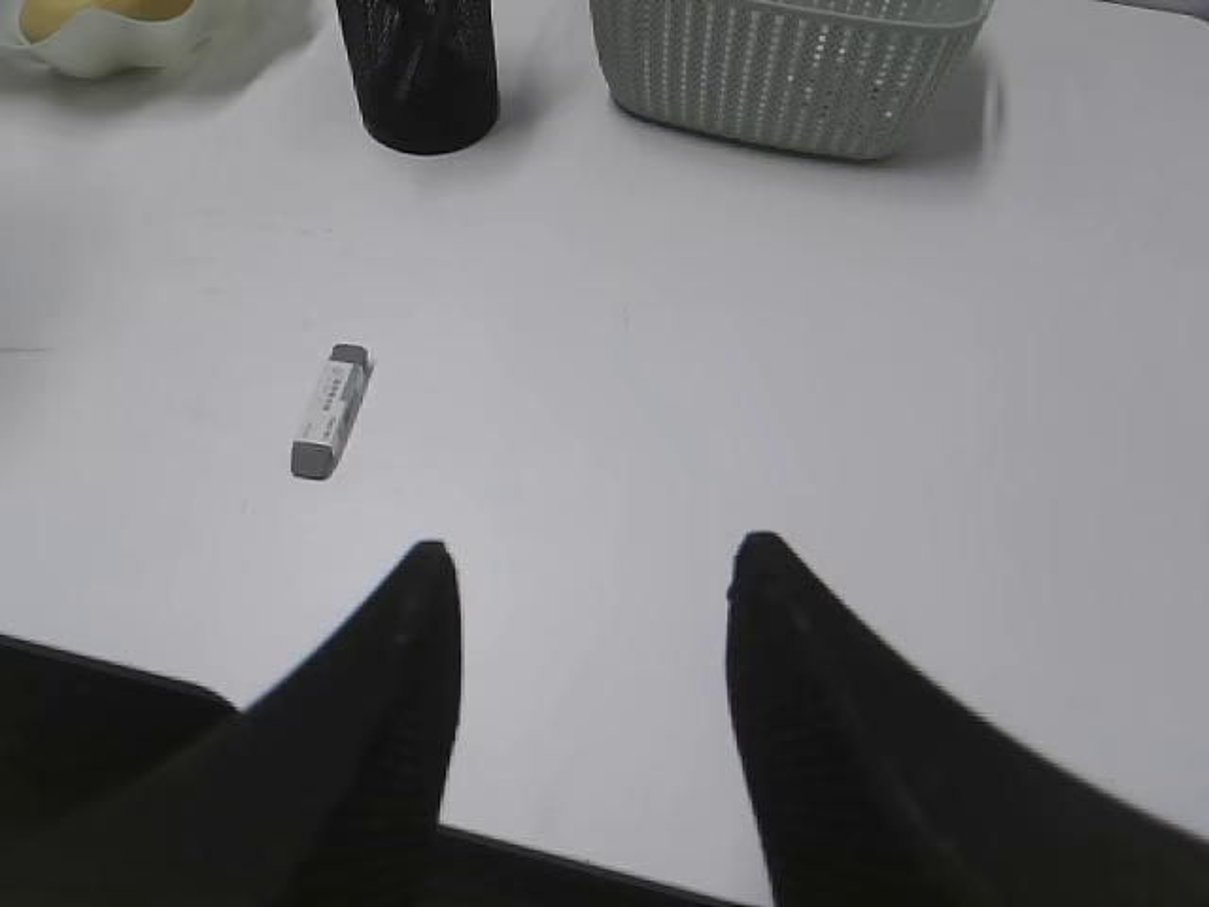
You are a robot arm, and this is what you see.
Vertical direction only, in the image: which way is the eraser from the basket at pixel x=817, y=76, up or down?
down
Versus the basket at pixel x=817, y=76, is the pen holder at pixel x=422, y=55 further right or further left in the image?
left
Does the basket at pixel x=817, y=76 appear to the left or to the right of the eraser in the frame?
right
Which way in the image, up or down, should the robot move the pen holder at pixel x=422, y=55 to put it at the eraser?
down
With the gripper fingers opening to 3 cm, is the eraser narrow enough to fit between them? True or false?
true
